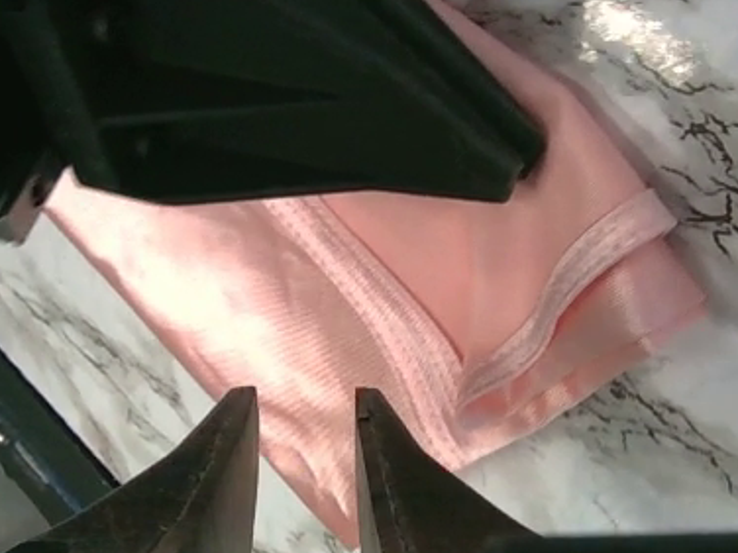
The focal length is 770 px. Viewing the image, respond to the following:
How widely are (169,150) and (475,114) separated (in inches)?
2.39

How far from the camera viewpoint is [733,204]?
0.141m

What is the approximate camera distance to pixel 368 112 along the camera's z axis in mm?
140

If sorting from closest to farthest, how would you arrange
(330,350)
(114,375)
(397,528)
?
(397,528) < (330,350) < (114,375)

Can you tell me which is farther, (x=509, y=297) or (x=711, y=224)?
(x=509, y=297)

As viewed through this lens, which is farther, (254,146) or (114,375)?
(114,375)

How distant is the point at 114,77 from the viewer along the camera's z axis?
5.34 inches

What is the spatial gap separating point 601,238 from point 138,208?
0.530ft

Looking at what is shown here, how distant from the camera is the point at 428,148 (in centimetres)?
14.5

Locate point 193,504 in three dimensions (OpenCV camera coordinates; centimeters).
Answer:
(-2.1, 2.7, 8.8)

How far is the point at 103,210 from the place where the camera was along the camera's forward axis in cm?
26.6

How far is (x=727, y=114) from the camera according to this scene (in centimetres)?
13.6

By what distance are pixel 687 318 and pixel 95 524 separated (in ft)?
0.377

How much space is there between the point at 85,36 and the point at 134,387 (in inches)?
9.28

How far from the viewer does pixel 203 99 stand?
13.7cm

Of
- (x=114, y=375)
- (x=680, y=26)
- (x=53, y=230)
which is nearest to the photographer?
(x=680, y=26)

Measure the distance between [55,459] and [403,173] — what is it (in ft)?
1.248

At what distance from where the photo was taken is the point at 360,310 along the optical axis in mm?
199

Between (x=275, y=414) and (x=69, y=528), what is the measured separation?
161mm

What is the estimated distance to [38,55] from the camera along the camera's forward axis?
0.398ft

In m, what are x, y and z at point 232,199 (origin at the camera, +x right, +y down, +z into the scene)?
(-0.028, -0.016, 0.155)

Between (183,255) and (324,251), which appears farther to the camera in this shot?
(183,255)

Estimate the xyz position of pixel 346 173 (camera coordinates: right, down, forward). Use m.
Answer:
(-0.005, -0.021, 0.156)
